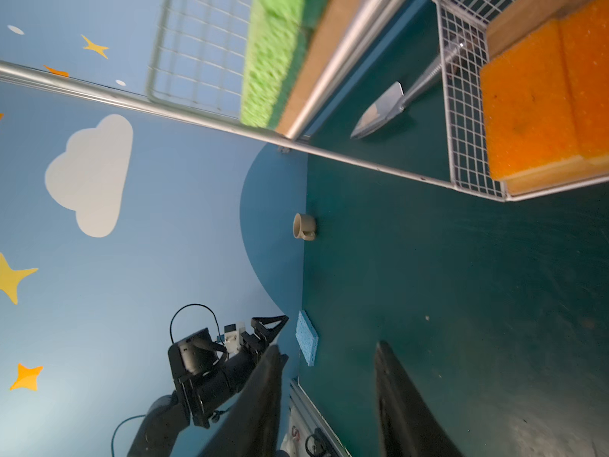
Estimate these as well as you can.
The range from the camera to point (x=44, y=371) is six hundred fifty-two millimetres.
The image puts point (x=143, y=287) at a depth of seven hundred twenty-five millimetres.
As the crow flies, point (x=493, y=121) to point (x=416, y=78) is two hundred one millimetres.
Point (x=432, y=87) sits three hundred fifty-two millimetres from the camera.
